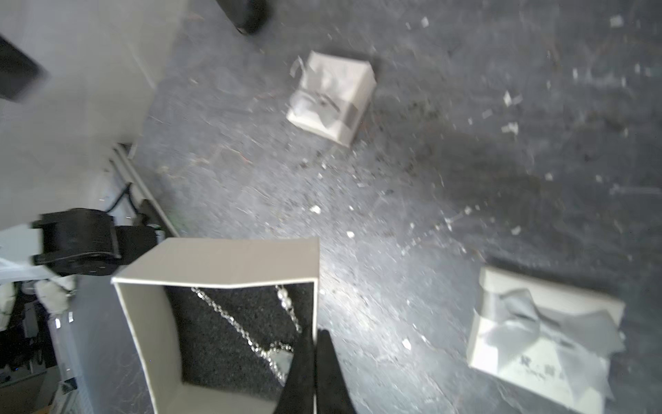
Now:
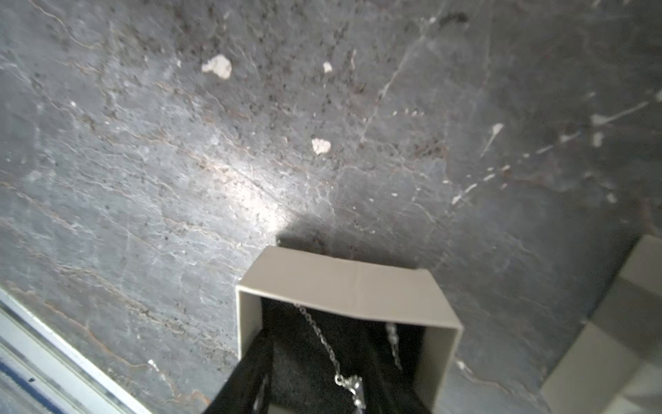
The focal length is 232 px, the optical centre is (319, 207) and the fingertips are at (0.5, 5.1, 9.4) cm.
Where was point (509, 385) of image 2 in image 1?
[450, 351]
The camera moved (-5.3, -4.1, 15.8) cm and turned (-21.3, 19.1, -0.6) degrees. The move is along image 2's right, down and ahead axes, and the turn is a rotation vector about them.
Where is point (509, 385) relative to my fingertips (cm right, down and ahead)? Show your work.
In image 1: (450, 351)
Lens distortion: small
Without the rotation = (450, 351) rotated by (21.3, -19.1, 0.6) degrees = (350, 242)
Shift in x = 350 - 509 = -159 px
Pixels from centre = 350 - 319 = 31 px
Depth = (focal length × move right - pixels from centre × move ahead) / shift = (232 × (-5.3) - 31 × 15.8) / (-159) = (-1229.6 - 489.8) / (-159) = -1719.4 / (-159) = 10.8 cm
Right of the camera ≈ 8.9 cm
Down from the camera ≈ 7.7 cm
From the fingertips = (right, down, depth) - fingertips = (8.9, 7.7, 10.8) - (0.5, 5.1, 9.4) = (8.4, 2.6, 1.4) cm
Is that point where the fingertips would close? no
